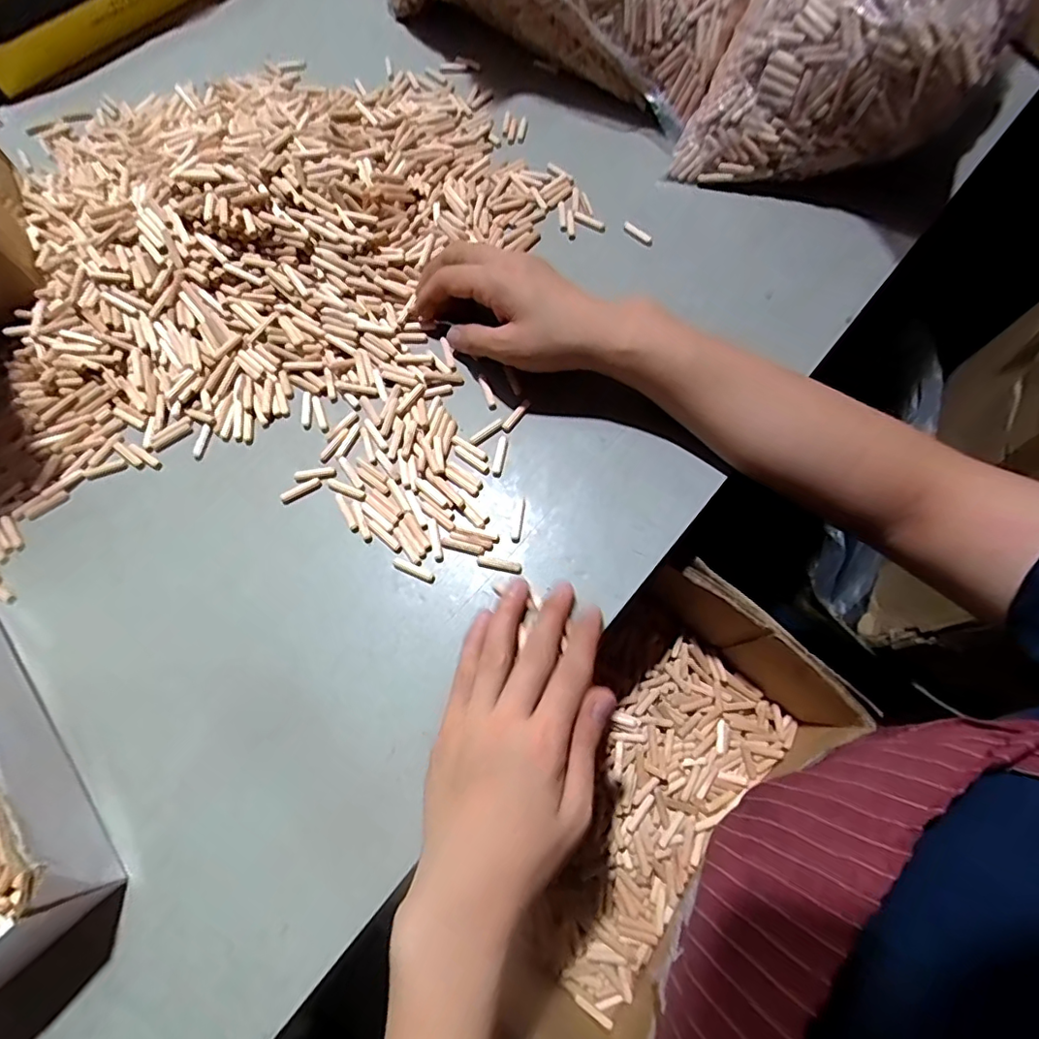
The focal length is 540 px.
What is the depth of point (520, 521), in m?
0.363
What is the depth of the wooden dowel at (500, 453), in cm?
38.2
